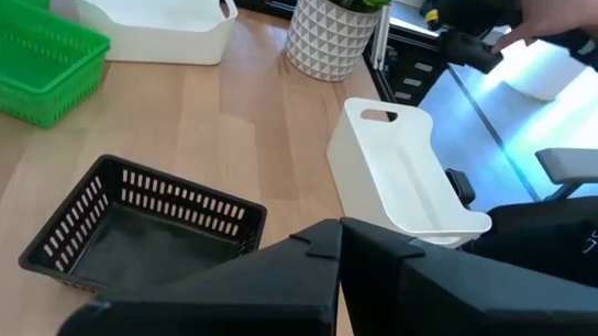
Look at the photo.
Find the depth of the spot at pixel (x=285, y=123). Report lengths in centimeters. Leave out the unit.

51.4

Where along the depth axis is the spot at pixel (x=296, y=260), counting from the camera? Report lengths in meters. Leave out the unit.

0.063

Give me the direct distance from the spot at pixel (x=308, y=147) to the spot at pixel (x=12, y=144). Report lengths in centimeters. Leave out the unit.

33.1

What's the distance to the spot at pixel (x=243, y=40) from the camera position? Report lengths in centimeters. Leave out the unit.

62.3

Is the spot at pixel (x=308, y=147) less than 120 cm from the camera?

yes

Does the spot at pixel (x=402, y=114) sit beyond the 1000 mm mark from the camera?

no

